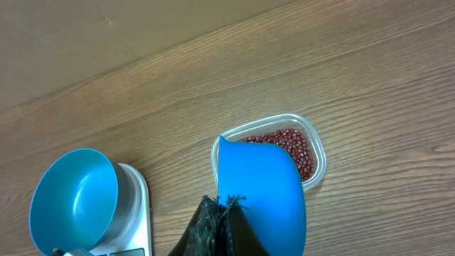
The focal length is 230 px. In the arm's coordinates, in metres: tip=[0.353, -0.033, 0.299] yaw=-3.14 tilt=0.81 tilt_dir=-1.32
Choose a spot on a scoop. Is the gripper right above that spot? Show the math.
Scoop: at (269, 205)
Spot straight below the gripper: (271, 211)
Offset right in the image ≈ 0.018 m
Offset up in the image ≈ 0.002 m
Image right, in the arm's axes = (cos(yaw), sin(yaw)) = (cos(-3.14), sin(-3.14)) = (-1.000, -0.002)
Image up, in the arm's axes = (-sin(yaw), cos(yaw)) = (0.002, -1.000)
Move = offset right · image right + offset up · image up = 0.018 · (-1.000, -0.002) + 0.002 · (0.002, -1.000) = (-0.018, -0.002) m
New position = tip + move = (0.353, -0.033) + (-0.018, -0.002) = (0.335, -0.035) m
Distance to move = √((-0.018)² + (-0.002)²) = 0.018 m
Lined up (within 0.02 m)? 0.018 < 0.02, so yes
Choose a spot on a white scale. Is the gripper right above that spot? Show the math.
White scale: at (131, 244)
Spot straight below the gripper: (271, 211)
Offset right in the image ≈ -0.239 m
Offset up in the image ≈ -0.057 m
Image right, in the arm's axes = (cos(yaw), sin(yaw)) = (cos(-3.14), sin(-3.14)) = (-1.000, -0.002)
Image up, in the arm's axes = (-sin(yaw), cos(yaw)) = (0.002, -1.000)
Move = offset right · image right + offset up · image up = -0.239 · (-1.000, -0.002) + (-0.057) · (0.002, -1.000) = (0.239, 0.057) m
New position = tip + move = (0.353, -0.033) + (0.239, 0.057) = (0.592, 0.024) m
Distance to move = √(0.239² + 0.057²) = 0.246 m
Lined up (within 0.02 m)? 0.246 ≥ 0.02, so no
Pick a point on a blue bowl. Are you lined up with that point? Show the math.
Blue bowl: at (78, 203)
Spot straight below the gripper: (271, 211)
Offset right in the image ≈ -0.352 m
Offset up in the image ≈ 0.010 m
Image right, in the arm's axes = (cos(yaw), sin(yaw)) = (cos(-3.14), sin(-3.14)) = (-1.000, -0.002)
Image up, in the arm's axes = (-sin(yaw), cos(yaw)) = (0.002, -1.000)
Move = offset right · image right + offset up · image up = -0.352 · (-1.000, -0.002) + 0.010 · (0.002, -1.000) = (0.352, -0.009) m
New position = tip + move = (0.353, -0.033) + (0.352, -0.009) = (0.705, -0.042) m
Distance to move = √(0.352² + (-0.009)²) = 0.352 m
Lined up (within 0.02 m)? 0.352 ≥ 0.02, so no
